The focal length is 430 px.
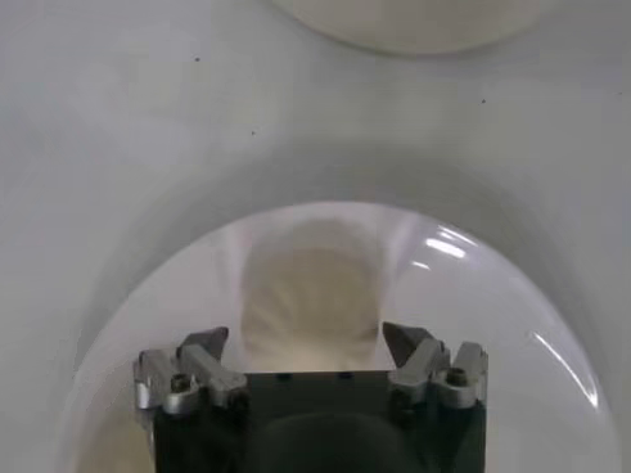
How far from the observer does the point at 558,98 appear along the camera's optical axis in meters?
0.29

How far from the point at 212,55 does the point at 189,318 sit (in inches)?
6.56

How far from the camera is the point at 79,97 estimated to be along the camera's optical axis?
26.3cm

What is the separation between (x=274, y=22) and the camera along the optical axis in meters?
0.28

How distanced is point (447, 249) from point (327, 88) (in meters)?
0.13

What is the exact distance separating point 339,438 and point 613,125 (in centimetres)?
28.4

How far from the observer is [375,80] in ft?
0.92

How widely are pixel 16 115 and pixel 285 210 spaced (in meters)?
0.18

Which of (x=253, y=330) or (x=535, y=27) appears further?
(x=535, y=27)

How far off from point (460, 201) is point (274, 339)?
14.8cm

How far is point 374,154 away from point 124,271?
17.3 cm

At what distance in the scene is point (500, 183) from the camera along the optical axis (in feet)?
0.92

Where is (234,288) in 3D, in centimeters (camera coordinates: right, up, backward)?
(-4.7, -3.0, -24.7)

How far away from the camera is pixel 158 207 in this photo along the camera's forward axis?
262 millimetres

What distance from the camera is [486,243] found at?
275mm

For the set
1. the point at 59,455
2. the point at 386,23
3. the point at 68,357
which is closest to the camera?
the point at 59,455

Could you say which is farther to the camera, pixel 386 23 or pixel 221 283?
pixel 386 23

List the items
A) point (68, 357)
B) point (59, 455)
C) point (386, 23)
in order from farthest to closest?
point (386, 23) → point (68, 357) → point (59, 455)

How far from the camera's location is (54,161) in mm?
258

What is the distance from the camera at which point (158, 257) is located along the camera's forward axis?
25.9cm

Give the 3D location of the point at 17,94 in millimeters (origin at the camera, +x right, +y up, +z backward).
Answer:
(-188, 89, -259)

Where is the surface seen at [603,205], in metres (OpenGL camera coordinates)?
(0.187, 0.020, -0.283)

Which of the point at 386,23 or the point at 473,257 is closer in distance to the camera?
the point at 473,257
